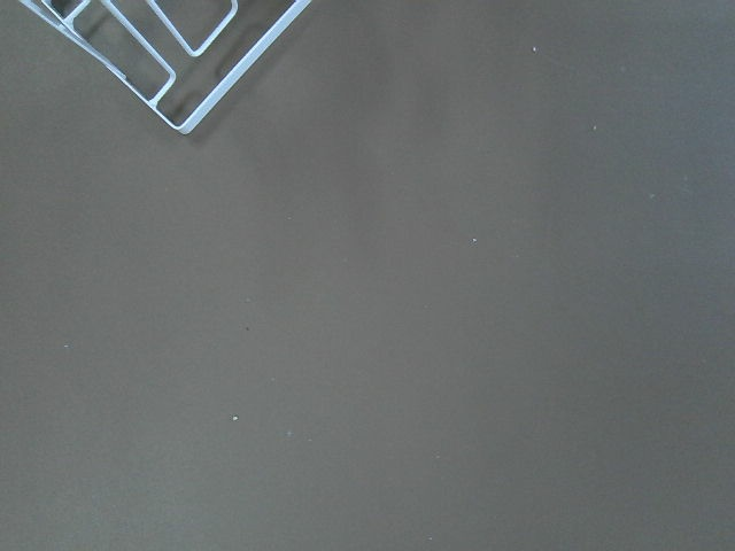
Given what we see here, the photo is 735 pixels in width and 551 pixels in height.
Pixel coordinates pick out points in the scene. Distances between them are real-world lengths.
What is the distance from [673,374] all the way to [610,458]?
72 millimetres

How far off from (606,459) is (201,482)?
279 millimetres

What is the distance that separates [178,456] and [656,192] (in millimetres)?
371

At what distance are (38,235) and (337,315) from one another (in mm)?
210

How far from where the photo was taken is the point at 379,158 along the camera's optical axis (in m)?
0.358

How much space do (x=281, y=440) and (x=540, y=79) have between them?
299mm

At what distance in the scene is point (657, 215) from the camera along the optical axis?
1.178 ft

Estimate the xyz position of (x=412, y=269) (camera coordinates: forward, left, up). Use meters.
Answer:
(0.361, -0.030, 0.006)

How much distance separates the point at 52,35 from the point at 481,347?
1.173 ft

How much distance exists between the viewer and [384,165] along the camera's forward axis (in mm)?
359

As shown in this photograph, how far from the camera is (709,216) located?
35.9 cm

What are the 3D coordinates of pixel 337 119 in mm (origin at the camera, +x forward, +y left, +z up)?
(357, 21, 106)

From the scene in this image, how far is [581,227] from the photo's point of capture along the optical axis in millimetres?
360

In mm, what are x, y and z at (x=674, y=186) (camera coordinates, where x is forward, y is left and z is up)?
(358, -206, 62)

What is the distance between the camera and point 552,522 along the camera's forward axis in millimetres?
368

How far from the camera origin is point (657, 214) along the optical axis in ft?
1.178

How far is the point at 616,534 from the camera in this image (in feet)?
1.207

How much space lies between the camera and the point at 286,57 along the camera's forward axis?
35.6 centimetres
